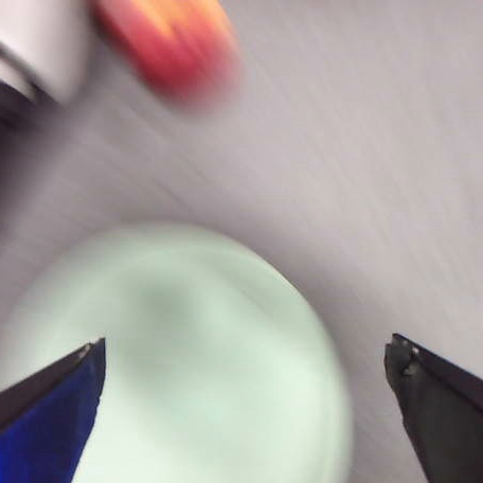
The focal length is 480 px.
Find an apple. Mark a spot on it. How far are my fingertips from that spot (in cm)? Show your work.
Where the fingertips would meet: pixel (247, 352), depth ≈ 13.3 cm
Apple: pixel (171, 42), depth ≈ 30.7 cm
Forward = object depth - fingertip depth = 30.7 - 13.3 = 17.4 cm
Right of the fingertips ≈ -4.9 cm
Down from the fingertips ≈ -16.2 cm
Straight-line distance = √(forward² + right² + down²) = √(17.4² + (-4.9)² + (-16.2)²) = 24.3 cm
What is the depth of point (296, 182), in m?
0.310
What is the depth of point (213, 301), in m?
0.295
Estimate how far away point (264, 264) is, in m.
0.293
